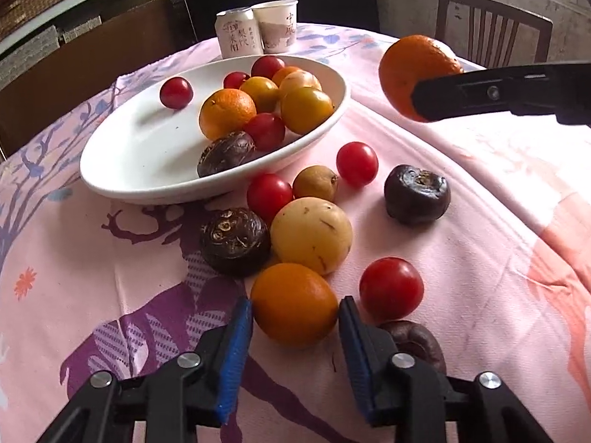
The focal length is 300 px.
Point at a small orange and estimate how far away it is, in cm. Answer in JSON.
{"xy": [294, 305], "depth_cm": 11.5}
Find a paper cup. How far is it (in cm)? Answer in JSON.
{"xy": [276, 17], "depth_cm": 35.9}
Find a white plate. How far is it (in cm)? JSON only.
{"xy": [142, 155], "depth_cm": 24.9}
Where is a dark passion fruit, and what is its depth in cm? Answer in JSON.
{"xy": [417, 197], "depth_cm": 16.0}
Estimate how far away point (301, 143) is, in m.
0.175
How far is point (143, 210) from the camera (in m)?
0.206
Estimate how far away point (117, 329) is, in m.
0.148
